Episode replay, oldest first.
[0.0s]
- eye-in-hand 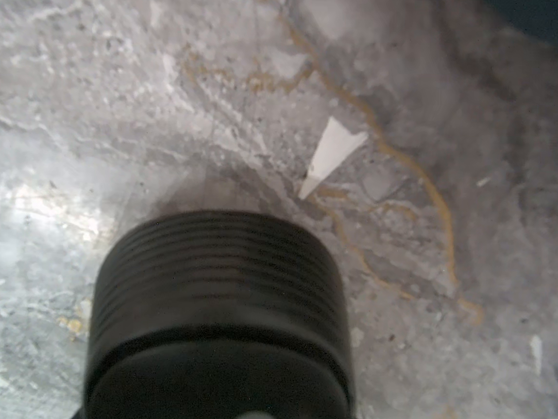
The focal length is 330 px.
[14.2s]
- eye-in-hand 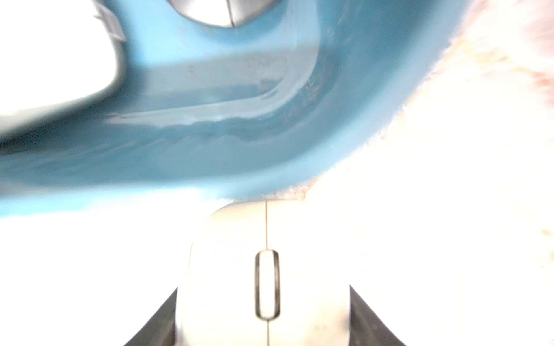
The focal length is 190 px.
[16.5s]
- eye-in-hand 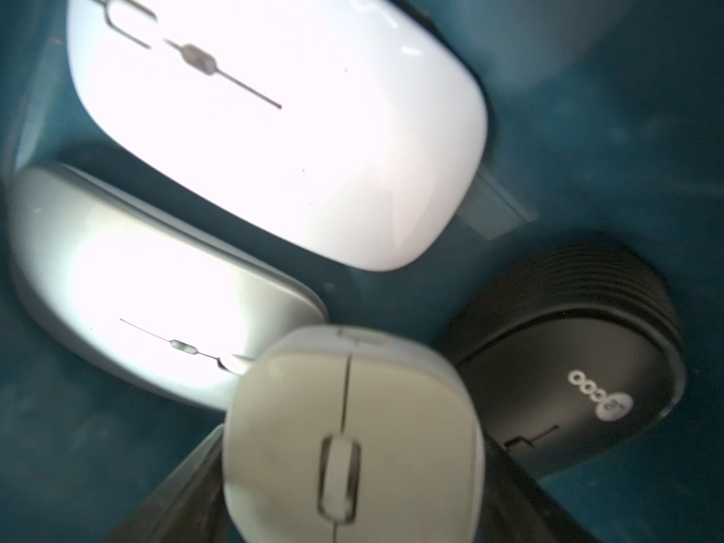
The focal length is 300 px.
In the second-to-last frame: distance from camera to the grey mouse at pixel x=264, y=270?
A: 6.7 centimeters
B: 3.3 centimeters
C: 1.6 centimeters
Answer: A
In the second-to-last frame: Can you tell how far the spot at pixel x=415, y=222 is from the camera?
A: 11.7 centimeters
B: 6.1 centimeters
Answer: A
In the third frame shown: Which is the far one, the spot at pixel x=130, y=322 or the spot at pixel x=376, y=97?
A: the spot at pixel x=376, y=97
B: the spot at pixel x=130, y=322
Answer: B
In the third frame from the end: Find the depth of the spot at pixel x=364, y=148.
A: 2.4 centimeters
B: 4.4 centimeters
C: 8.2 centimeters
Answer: C
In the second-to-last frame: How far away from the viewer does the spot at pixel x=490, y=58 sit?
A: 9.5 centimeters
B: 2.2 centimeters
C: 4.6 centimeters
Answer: A
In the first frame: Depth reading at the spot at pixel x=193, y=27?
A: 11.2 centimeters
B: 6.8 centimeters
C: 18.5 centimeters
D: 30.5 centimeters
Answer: B
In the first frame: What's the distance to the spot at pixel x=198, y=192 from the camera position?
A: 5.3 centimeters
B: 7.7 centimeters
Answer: B
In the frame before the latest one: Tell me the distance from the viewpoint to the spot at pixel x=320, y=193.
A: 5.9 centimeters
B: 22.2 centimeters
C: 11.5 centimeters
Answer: C
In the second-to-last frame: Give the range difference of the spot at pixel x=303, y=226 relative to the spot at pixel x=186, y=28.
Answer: -2.2 centimeters.
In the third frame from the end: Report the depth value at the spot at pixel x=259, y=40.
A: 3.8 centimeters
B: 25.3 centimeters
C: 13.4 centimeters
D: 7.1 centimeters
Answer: D
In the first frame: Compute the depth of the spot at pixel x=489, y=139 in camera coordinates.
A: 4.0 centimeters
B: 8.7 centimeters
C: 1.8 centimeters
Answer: B
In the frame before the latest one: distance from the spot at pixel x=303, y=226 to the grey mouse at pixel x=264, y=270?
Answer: 2.0 centimeters.
